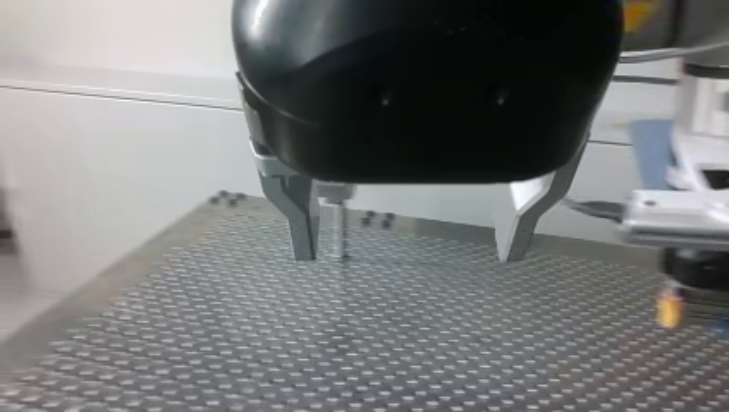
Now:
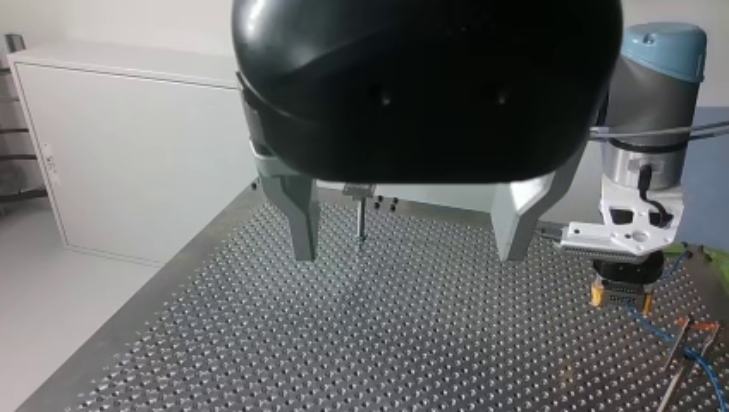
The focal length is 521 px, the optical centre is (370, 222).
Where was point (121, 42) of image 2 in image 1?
[102, 66]
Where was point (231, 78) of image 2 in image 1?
[213, 96]
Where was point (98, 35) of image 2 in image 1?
[79, 59]
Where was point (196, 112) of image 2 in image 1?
[175, 135]
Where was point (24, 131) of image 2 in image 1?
out of view
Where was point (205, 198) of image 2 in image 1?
hidden
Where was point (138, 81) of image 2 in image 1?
[112, 102]
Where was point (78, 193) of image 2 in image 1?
[48, 228]
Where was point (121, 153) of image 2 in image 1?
[94, 183]
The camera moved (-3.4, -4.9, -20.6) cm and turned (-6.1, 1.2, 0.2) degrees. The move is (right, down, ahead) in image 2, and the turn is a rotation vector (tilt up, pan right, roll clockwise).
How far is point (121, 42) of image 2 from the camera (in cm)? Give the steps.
In image 1: (102, 66)
Lens distortion: small
With the camera's turn undone = (102, 66) rotated by (6.1, -1.2, -0.2) degrees = (77, 2)
Shift in x = 77 - 121 = -44 px
Pixels from centre = 77 - 370 = -293 px
Depth = (focal length * move right - pixels from centre * move ahead) / shift = (521 * (-3.4) - (-293) * (-20.6)) / (-44) = (-1771.4 - 6035.8) / (-44) = -7807.2 / (-44) = 177.4 cm
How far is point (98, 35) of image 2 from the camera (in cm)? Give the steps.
In image 1: (79, 59)
Lens distortion: small
With the camera's turn undone = (79, 59) rotated by (6.1, -1.2, -0.2) degrees = (52, -6)
Shift in x = 52 - 98 = -46 px
Pixels from centre = 52 - 370 = -318 px
Depth = (focal length * move right - pixels from centre * move ahead) / shift = (521 * (-3.4) - (-318) * (-20.6)) / (-46) = (-1771.4 - 6550.8) / (-46) = -8322.2 / (-46) = 180.9 cm
